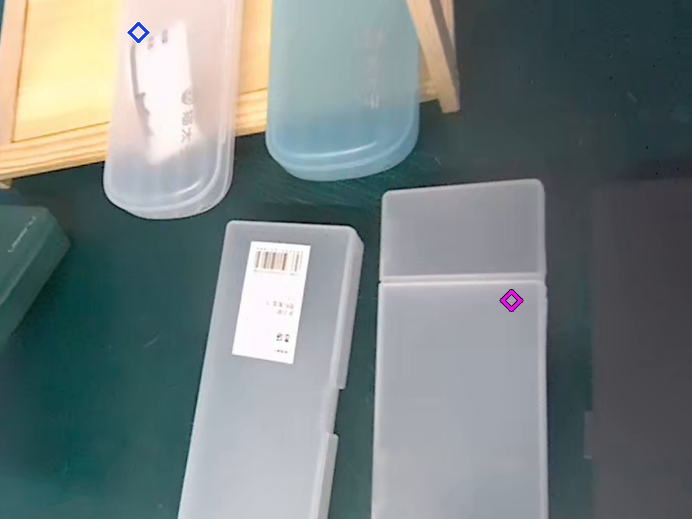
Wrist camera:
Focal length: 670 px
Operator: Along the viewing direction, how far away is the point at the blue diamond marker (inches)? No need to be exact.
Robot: 15 inches
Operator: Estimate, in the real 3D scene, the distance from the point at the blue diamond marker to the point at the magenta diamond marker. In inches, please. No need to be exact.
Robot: 10 inches
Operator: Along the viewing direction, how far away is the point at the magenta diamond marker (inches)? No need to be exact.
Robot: 12 inches
